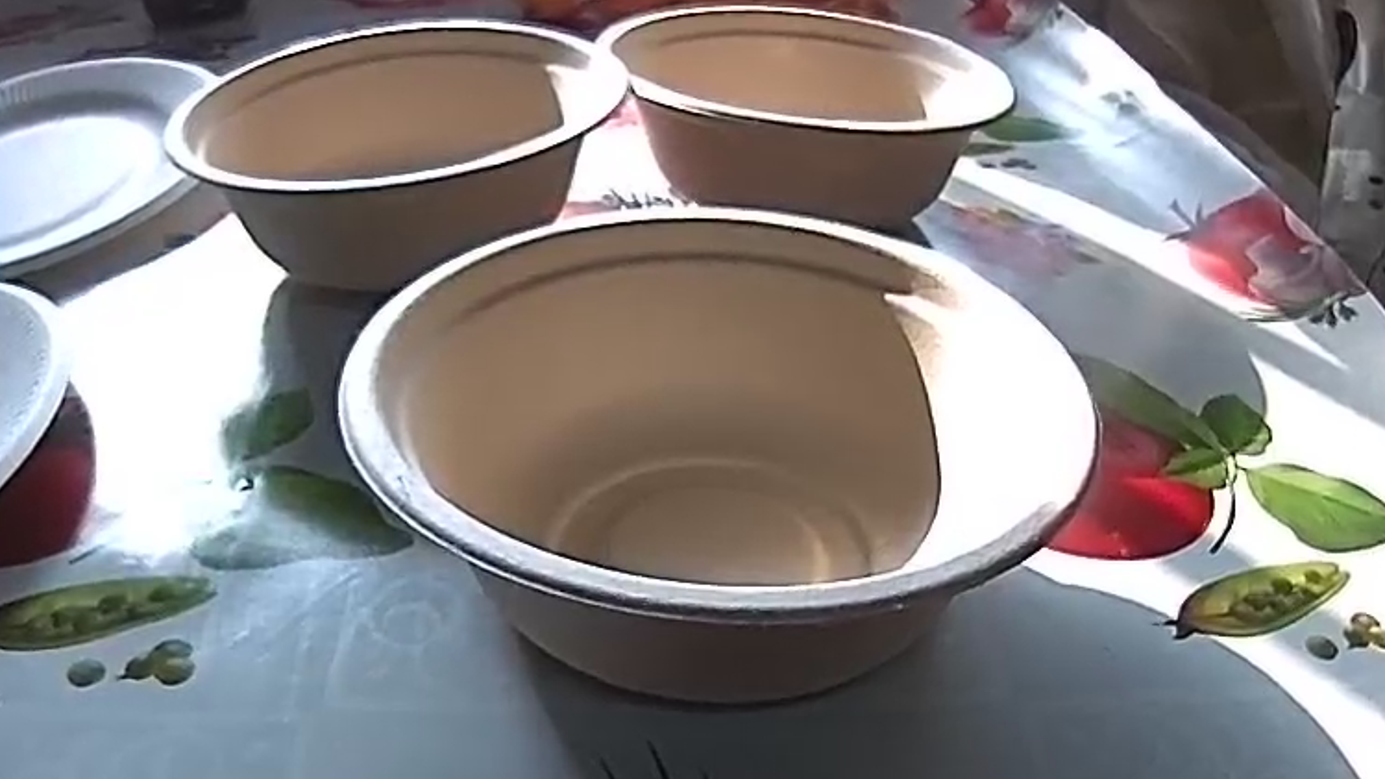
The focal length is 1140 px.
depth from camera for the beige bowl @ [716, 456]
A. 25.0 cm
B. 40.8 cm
A. 25.0 cm
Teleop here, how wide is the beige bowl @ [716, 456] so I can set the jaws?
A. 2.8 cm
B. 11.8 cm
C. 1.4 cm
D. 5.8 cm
B. 11.8 cm
